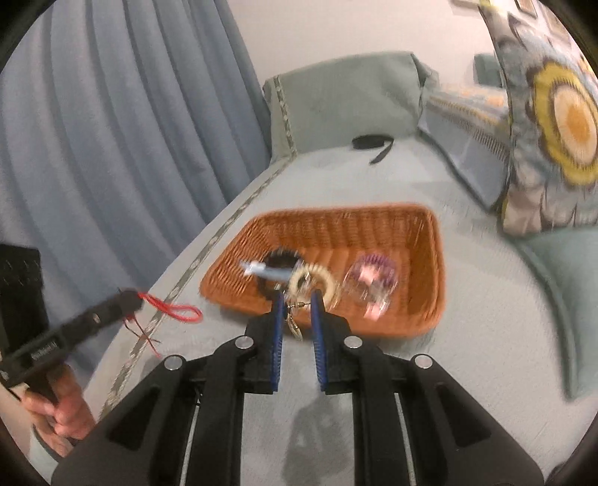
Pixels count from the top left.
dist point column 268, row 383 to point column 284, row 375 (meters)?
0.181 meters
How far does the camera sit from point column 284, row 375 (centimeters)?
21.9 centimeters
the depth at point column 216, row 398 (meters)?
0.052 meters
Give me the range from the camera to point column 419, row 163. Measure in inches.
23.5 inches
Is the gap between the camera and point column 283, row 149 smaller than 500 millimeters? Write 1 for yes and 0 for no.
0
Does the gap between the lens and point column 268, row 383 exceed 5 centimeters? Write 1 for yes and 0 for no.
1
